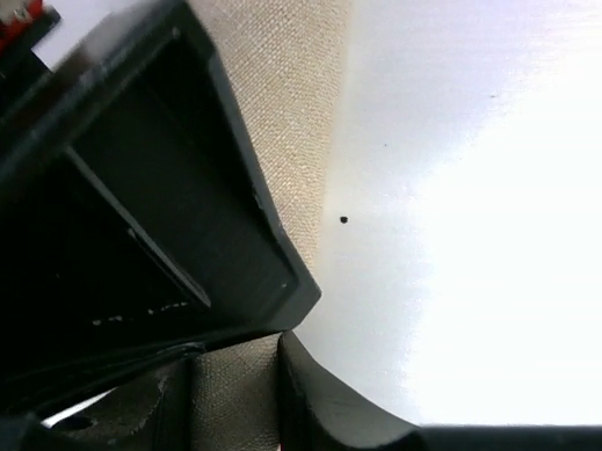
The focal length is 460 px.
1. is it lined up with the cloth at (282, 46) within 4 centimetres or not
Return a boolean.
False
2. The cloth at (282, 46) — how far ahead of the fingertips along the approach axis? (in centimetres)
4.2
